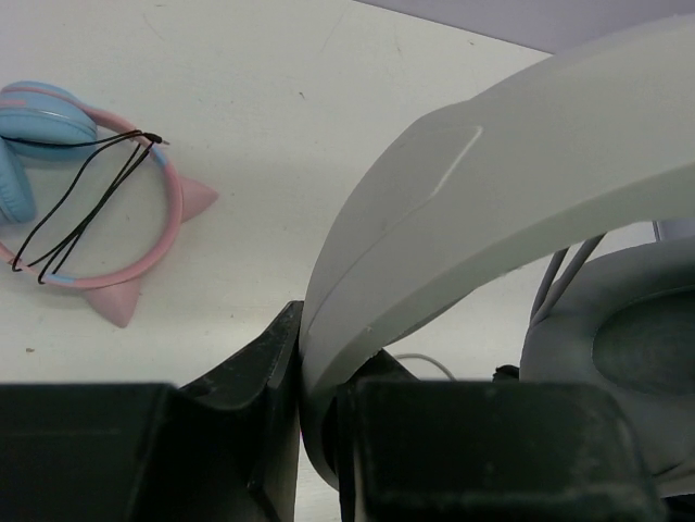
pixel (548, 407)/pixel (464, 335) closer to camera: Pixel (548, 407).
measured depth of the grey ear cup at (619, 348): 17 cm.
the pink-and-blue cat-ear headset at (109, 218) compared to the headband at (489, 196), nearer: The headband.
